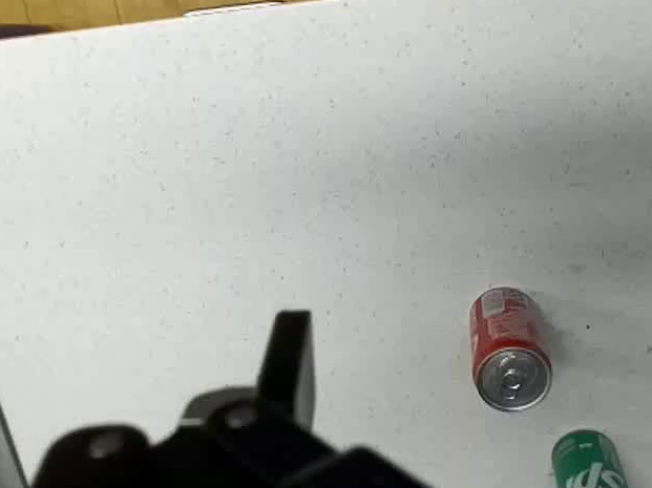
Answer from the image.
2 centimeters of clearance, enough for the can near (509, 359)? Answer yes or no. No.
